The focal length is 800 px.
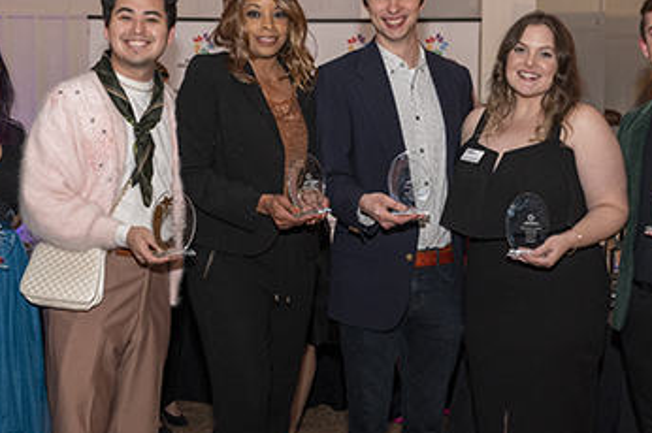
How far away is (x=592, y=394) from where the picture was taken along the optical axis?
239 centimetres

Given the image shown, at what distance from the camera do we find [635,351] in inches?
97.7

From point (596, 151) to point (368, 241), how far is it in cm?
71

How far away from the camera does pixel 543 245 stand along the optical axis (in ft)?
7.08

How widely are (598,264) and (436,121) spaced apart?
653mm

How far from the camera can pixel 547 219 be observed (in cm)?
220

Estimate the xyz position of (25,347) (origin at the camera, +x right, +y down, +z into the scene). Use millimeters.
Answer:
(-918, 399, 2464)

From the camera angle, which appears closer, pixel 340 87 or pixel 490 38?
pixel 340 87

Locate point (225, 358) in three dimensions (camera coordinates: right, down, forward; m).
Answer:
(-0.31, 0.43, 2.46)

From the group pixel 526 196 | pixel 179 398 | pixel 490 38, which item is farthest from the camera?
pixel 490 38

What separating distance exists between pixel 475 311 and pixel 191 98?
107cm

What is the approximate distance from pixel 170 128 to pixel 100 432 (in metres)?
0.91

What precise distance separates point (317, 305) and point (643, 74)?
8.73 meters

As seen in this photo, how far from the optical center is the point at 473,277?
2383mm

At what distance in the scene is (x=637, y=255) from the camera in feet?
8.04

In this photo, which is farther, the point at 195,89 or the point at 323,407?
the point at 323,407

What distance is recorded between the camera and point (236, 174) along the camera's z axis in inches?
96.8

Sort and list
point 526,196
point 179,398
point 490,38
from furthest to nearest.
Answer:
point 490,38 → point 179,398 → point 526,196

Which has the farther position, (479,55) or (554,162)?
(479,55)

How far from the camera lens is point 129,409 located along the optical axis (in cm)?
239

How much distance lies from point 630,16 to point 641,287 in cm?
867

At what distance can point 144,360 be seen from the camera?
7.85 ft

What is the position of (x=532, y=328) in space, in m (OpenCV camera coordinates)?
(0.59, 0.32, 2.30)
